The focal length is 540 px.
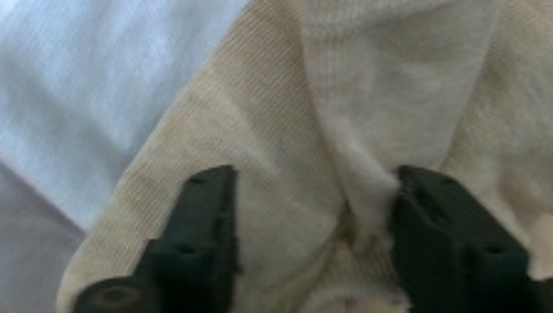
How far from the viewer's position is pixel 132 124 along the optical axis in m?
0.10

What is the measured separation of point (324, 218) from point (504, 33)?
45mm

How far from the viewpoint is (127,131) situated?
10.2cm

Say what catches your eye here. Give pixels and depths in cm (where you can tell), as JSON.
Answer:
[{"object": "bunched beige sock", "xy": [341, 129]}, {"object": "pale blue-white sock", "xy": [82, 43], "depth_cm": 10.3}]

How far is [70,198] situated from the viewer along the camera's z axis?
101 mm

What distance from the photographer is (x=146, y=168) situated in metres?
0.09

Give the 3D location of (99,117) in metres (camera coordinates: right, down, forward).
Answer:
(-0.035, -0.008, 0.107)

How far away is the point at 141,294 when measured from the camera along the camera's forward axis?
6.6cm

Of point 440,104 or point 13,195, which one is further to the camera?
point 13,195

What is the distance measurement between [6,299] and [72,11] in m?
0.06

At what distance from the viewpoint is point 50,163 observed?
9.8cm

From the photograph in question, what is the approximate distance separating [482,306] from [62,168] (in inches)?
2.95

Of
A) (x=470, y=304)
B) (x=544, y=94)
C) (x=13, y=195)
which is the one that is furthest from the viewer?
(x=13, y=195)

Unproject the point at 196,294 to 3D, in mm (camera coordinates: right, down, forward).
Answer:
(-11, 18, 70)

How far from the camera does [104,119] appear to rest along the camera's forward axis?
108mm

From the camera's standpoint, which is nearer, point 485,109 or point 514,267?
point 514,267

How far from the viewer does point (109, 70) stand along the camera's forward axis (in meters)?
0.11

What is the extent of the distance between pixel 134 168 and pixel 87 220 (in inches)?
0.47
